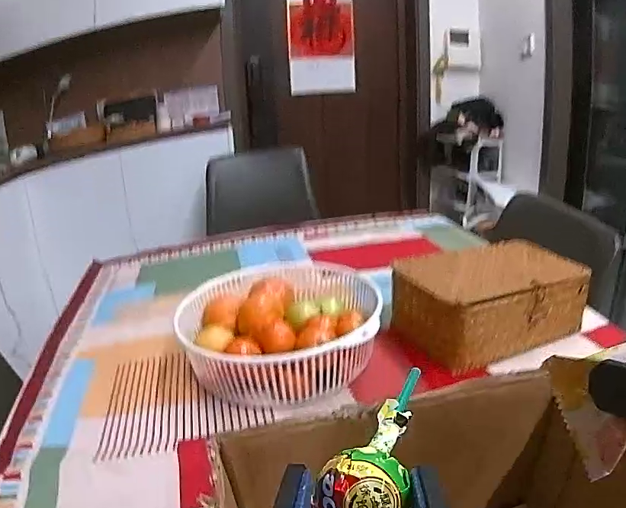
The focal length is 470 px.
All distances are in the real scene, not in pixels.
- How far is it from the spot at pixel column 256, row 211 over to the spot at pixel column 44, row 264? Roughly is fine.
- 1.0 m
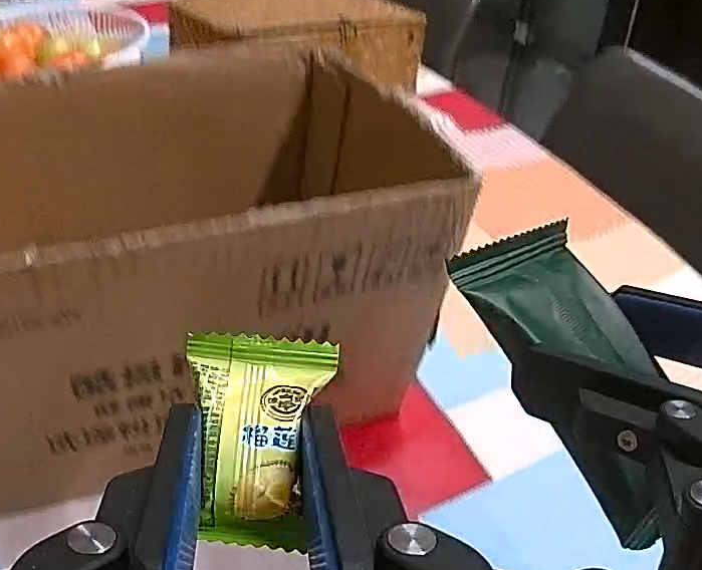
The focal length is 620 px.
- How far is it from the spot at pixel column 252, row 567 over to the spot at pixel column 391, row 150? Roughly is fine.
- 0.2 m
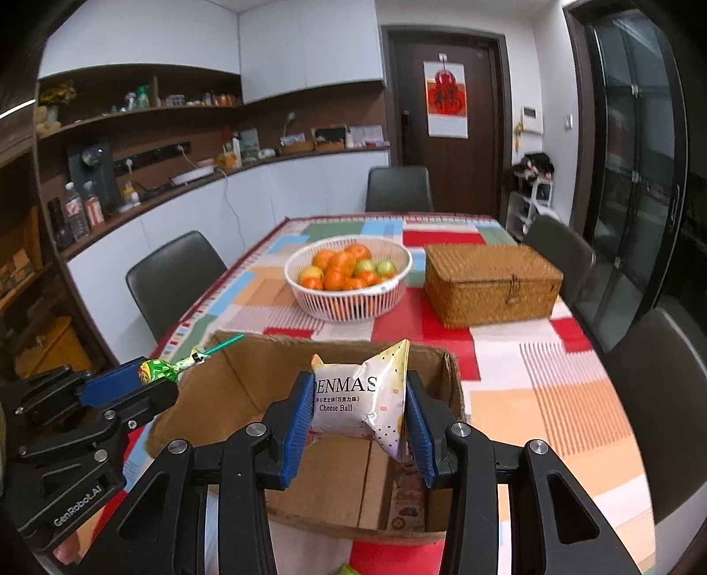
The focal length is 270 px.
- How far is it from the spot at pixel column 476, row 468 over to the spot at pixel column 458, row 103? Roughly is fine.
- 2.4 m
